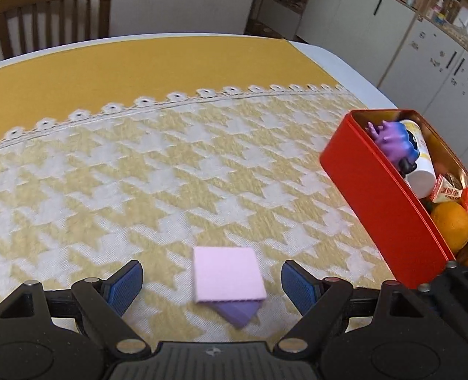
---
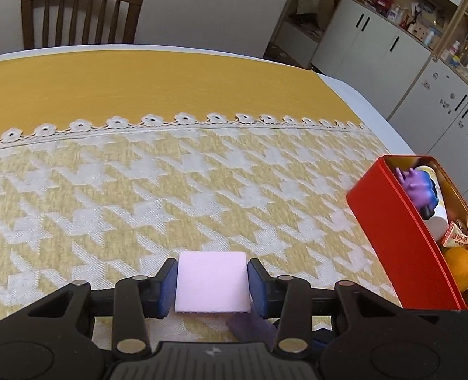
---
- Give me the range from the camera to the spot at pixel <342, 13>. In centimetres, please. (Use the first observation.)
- about 178.9 centimetres
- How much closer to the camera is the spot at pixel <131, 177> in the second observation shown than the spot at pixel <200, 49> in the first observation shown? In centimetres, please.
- 15.9 centimetres
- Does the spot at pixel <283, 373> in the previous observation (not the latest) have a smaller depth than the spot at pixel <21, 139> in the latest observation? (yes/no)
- yes
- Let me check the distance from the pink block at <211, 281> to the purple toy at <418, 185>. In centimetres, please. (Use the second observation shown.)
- about 21.8 centimetres
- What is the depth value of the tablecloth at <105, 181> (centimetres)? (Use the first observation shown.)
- about 19.6 centimetres
